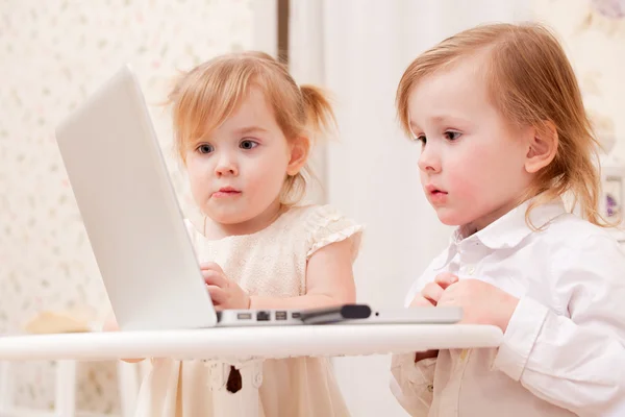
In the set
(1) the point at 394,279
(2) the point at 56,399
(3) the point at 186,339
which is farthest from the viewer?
(2) the point at 56,399

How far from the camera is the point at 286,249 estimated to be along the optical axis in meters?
1.29

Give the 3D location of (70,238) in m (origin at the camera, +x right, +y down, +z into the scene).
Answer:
(-0.88, 0.11, 2.88)

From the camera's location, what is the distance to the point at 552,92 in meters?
1.12

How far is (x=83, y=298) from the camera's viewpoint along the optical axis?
9.29 ft

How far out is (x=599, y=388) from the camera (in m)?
0.92

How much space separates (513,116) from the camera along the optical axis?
43.4 inches

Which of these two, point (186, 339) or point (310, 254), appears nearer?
point (186, 339)

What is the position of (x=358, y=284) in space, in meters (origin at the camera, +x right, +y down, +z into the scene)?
(0.12, 0.19, 2.01)

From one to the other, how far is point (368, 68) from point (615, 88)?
67cm

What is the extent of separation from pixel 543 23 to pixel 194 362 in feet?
2.72

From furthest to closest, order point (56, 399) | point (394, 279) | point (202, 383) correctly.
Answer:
1. point (56, 399)
2. point (394, 279)
3. point (202, 383)

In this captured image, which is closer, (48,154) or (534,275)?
(534,275)

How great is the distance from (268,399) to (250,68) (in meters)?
0.54

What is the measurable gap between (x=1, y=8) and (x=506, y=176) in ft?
8.54

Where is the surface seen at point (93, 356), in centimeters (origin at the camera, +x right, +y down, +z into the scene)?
(-21, 14, 74)

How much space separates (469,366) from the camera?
1.06 meters

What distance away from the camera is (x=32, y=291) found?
9.73 feet

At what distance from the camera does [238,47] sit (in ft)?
7.98

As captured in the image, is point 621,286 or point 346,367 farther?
point 346,367

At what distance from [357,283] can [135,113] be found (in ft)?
4.17

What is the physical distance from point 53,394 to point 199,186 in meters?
1.90

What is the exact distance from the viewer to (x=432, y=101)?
112 centimetres
